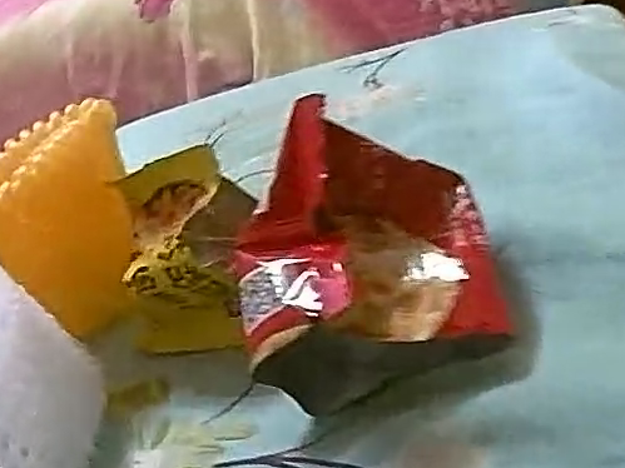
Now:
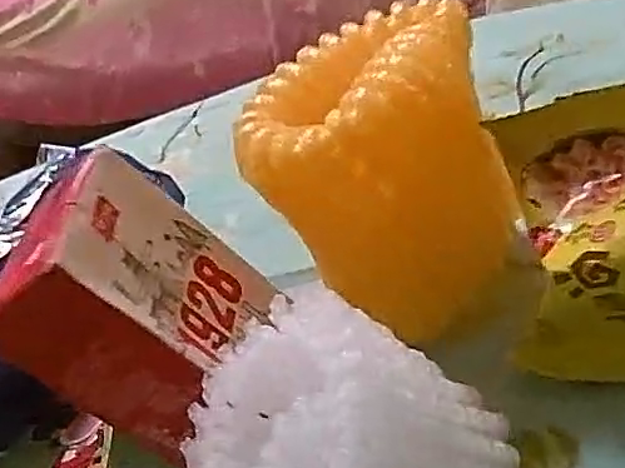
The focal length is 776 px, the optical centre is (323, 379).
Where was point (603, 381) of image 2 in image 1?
[187, 345]
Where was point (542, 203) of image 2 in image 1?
[141, 235]
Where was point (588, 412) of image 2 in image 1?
[179, 369]
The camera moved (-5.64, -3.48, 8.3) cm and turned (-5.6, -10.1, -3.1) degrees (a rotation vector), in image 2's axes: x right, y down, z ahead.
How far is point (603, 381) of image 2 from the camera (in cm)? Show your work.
Same point in image 1: (187, 345)
Lens distortion: too large to triangulate
Depth ≈ 15.3 cm
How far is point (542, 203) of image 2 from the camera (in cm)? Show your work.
Same point in image 1: (141, 235)
Lens distortion: too large to triangulate
Depth ≈ 15.1 cm
